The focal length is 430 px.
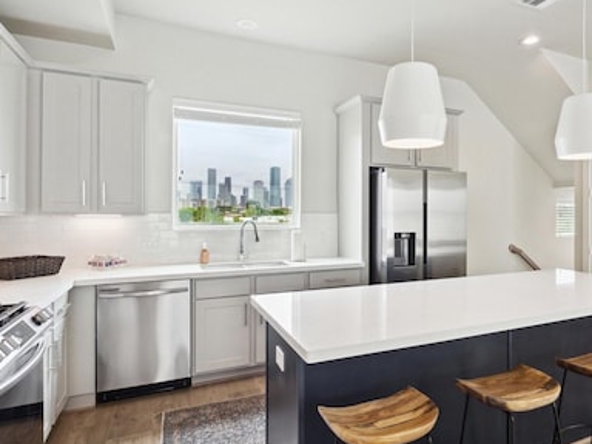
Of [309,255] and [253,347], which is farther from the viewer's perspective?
[309,255]

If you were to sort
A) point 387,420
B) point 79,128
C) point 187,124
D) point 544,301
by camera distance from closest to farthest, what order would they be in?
1. point 387,420
2. point 544,301
3. point 79,128
4. point 187,124

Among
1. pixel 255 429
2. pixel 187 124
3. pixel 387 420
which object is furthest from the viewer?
pixel 187 124

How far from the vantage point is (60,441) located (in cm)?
284

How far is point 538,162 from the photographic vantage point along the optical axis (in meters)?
5.28

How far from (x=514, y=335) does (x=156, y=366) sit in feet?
8.25

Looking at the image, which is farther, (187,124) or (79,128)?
(187,124)

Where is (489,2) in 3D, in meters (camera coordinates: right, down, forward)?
(1.49, -1.70, 3.11)

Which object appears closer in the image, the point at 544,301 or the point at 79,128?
the point at 544,301

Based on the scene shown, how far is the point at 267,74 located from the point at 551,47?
2761 millimetres

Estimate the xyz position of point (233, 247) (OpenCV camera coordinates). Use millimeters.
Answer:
(-542, 232, 4188)

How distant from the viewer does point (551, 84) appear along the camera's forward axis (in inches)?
168

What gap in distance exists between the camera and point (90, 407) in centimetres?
329

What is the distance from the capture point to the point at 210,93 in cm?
408

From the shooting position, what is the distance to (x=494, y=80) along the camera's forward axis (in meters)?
4.55

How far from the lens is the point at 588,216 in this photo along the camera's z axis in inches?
159

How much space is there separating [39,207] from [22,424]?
70.0 inches

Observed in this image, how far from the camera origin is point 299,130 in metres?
4.35

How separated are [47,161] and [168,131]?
3.15 ft

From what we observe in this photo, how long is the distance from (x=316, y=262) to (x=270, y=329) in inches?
70.5

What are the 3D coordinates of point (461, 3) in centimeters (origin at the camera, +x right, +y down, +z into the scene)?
(129, -170, 318)

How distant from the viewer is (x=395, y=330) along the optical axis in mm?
1615

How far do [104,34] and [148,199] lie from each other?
131 cm
